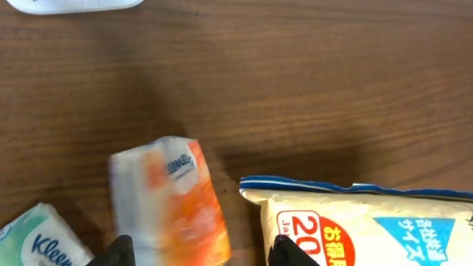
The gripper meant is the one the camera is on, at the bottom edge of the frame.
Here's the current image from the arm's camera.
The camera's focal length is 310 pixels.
in-plane offset from the gripper axis to the green packet seen at (34, 254): Left by 3 in, down by 1 in
the green packet seen at (34, 254) forward separation from fingertips along the approach axis: 1 in
